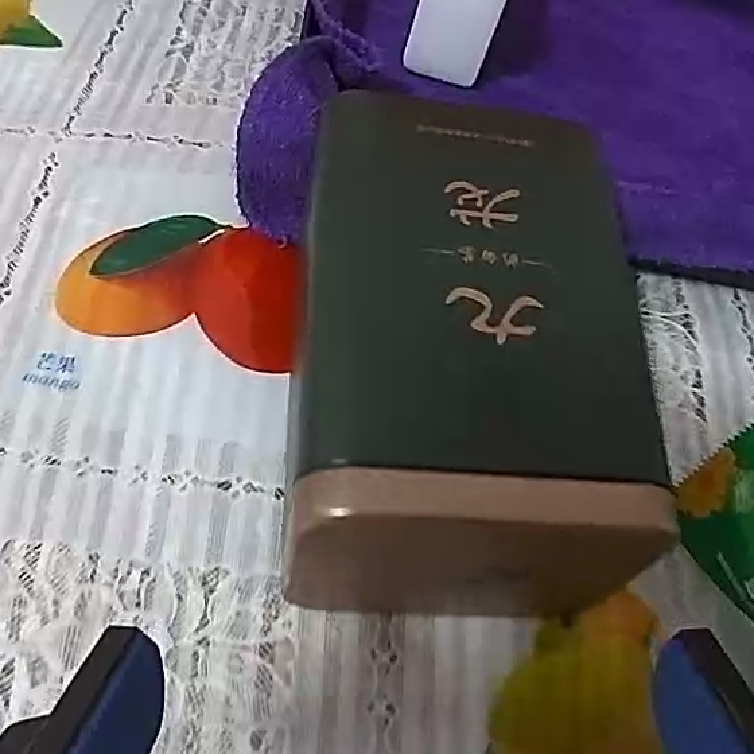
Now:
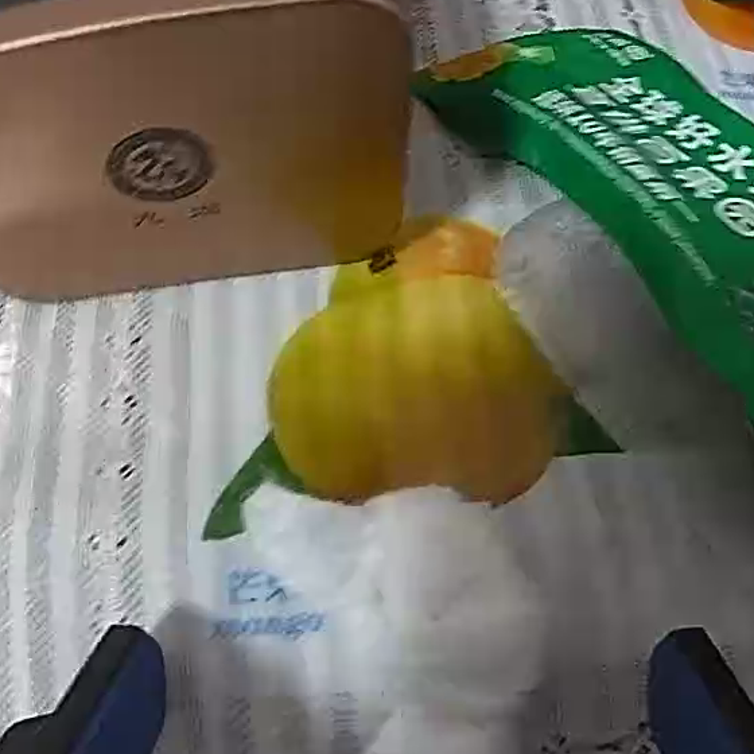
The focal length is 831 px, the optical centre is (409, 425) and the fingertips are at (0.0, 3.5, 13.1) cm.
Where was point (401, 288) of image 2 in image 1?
[583, 645]
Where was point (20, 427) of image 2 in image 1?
[302, 715]
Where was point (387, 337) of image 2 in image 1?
[571, 687]
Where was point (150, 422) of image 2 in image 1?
[405, 728]
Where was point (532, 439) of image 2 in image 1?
out of view
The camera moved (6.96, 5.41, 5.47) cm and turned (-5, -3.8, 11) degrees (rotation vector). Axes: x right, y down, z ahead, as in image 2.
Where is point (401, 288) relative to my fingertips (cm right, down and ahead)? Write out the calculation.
In image 1: (583, 645)
Lens distortion: small
With the camera's turn undone = (583, 645) rotated by (5, 3.8, -11) degrees = (670, 530)
Parallax in x = 670 − 401 = 269 px
Pixels from centre = 670 − 409 = 261 px
Depth = (focal length × move right − pixels from centre × move ahead) / parallax = (831 × 6.96 − 261 × 5.47) / 269 = (5783.76 − 1427.67) / 269 = 4356.09 / 269 = 16.2 cm
Right of the camera = (x − centre x) × depth / focal length = (401 − 409) × 16.2 / 831 = -0.2 cm
Down from the camera = (y − centre y) × depth / focal length = (288 − 425) × 16.2 / 831 = -2.7 cm
From the fingertips = (right, down, depth) − fingertips = (-0.2, -2.7, 16.2) − (0.0, 3.5, 13.1) = (-0.2, -6.2, 3.1) cm
Would closing now pinch that exact spot? no
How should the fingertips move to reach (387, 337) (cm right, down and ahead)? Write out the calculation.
In image 1: (571, 687)
Lens distortion: small
With the camera's turn undone = (571, 687) rotated by (5, 3.8, -11) degrees = (665, 573)
Parallax in x = 665 − 387 = 278 px
Pixels from centre = 665 − 409 = 256 px
Depth = (focal length × move right − pixels from centre × move ahead) / parallax = (831 × 6.96 − 256 × 5.47) / 278 = (5783.76 − 1400.32) / 278 = 4383.44 / 278 = 15.8 cm
Right of the camera = (x − centre x) × depth / focal length = (387 − 409) × 15.8 / 831 = -0.4 cm
Down from the camera = (y − centre y) × depth / focal length = (337 − 425) × 15.8 / 831 = -1.7 cm
From the fingertips = (right, down, depth) − fingertips = (-0.4, -1.7, 15.8) − (0.0, 3.5, 13.1) = (-0.4, -5.2, 2.7) cm
Would closing now pinch that exact spot? no
